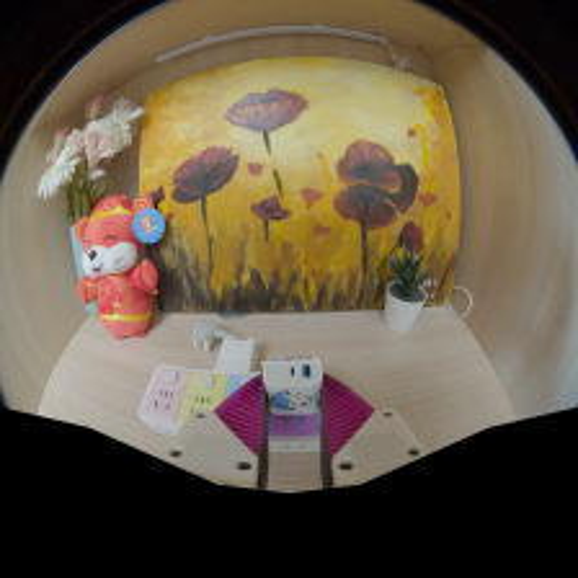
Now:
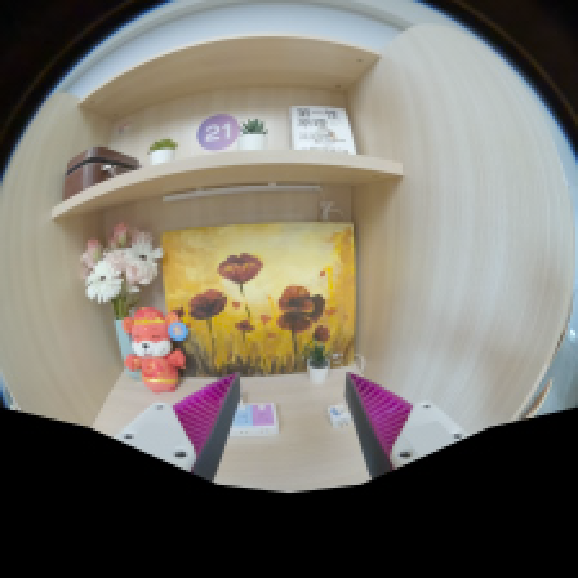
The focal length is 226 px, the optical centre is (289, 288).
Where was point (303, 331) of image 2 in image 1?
[381, 227]
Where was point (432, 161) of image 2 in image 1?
out of view
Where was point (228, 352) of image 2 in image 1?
[236, 262]
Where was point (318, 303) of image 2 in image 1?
[408, 179]
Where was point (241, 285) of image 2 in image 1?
[266, 134]
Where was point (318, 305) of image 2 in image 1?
[408, 184]
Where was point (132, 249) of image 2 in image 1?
[104, 120]
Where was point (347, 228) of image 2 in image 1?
[435, 88]
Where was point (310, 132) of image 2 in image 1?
out of view
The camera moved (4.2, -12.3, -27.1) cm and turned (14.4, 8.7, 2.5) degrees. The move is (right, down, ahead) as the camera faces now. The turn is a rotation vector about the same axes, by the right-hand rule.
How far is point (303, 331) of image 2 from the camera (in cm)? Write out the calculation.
Match in image 1: (381, 227)
Lens distortion: too large to triangulate
Estimated depth ≈ 57.8 cm
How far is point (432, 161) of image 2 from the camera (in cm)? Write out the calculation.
Match in image 1: out of view, so can't triangulate
Estimated depth ≈ 25.0 cm
